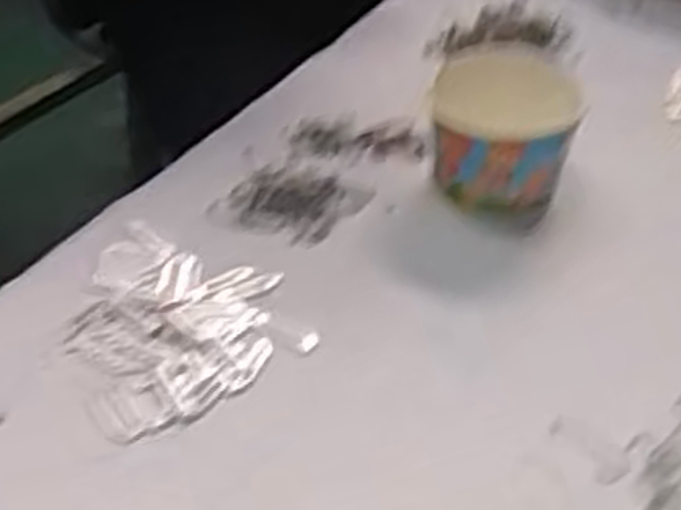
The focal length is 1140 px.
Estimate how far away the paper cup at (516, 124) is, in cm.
72.2
